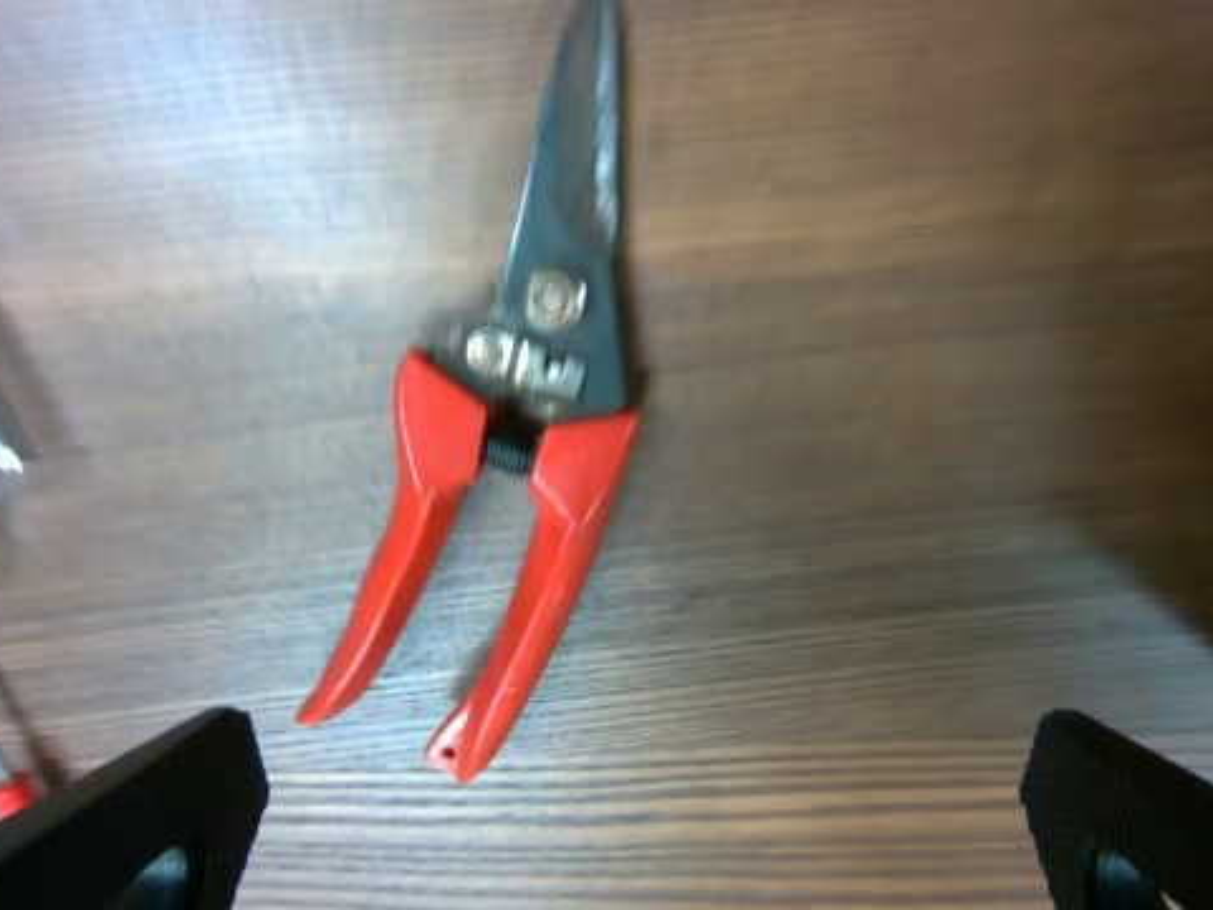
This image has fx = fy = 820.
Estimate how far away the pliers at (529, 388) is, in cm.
16.6
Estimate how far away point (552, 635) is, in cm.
18.2
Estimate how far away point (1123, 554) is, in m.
0.187
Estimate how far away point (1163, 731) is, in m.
0.203
